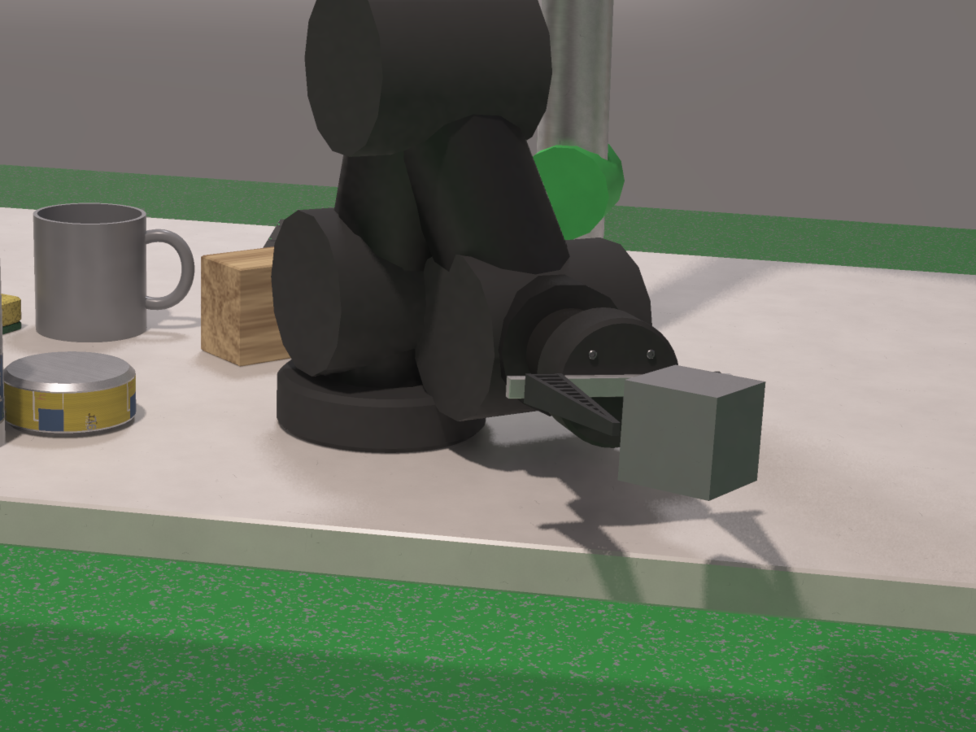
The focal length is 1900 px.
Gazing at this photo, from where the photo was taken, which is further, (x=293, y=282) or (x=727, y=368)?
(x=727, y=368)

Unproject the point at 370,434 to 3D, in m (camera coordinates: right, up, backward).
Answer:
(-0.073, -0.043, -1.185)

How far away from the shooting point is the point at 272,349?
138.3 cm

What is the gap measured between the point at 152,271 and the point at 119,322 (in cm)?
23.5

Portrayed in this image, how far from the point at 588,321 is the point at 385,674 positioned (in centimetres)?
149.4

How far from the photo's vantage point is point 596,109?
1.359m

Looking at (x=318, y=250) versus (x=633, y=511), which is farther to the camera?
(x=318, y=250)

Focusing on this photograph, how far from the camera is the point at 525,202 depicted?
3.750 ft

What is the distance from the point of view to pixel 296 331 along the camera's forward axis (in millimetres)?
1220

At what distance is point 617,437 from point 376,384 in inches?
8.38

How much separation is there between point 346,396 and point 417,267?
0.302 feet

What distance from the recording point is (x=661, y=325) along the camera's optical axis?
153.8 cm

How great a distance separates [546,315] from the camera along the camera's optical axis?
3.667 feet

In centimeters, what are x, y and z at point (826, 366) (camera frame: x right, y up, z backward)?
(25.6, 0.0, -143.7)

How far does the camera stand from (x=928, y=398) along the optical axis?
1.364 meters

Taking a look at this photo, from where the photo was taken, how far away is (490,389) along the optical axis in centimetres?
113.0

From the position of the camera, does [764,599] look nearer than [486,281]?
Yes
